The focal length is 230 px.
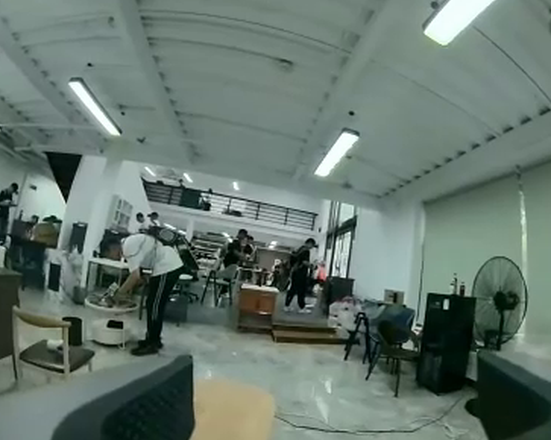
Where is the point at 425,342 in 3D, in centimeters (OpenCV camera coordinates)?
(157.7, 134.4, 190.4)

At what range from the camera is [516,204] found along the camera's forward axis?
5.518 feet

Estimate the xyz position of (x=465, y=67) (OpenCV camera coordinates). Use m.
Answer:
(1.461, -1.365, 1.316)

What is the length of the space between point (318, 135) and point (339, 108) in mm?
510

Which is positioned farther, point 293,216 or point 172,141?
point 293,216

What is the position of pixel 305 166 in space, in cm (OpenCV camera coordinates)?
(46.3, -87.0, 365.4)

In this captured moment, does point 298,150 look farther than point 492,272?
Yes

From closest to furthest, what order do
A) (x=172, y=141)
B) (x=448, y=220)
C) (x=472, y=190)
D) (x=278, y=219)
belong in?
(x=472, y=190) → (x=448, y=220) → (x=172, y=141) → (x=278, y=219)

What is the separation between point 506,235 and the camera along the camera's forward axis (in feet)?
5.825

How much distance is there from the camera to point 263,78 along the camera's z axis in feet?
7.289

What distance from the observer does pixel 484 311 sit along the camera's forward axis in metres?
1.536

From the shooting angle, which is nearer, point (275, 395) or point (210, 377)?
point (275, 395)

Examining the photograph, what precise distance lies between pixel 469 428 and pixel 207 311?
4010mm

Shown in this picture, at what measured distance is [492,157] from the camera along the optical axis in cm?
187.2

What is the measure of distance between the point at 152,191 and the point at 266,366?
4663 mm

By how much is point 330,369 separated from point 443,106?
3225 millimetres

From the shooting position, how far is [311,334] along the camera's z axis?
11.679 ft

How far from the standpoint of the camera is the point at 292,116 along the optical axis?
8.912 ft

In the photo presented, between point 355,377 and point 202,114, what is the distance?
3768mm

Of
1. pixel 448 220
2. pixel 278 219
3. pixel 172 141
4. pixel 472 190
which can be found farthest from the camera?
pixel 278 219

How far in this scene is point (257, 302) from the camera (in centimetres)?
368.8

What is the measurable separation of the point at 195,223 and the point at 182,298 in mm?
1817

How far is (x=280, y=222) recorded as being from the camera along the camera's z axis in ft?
16.700
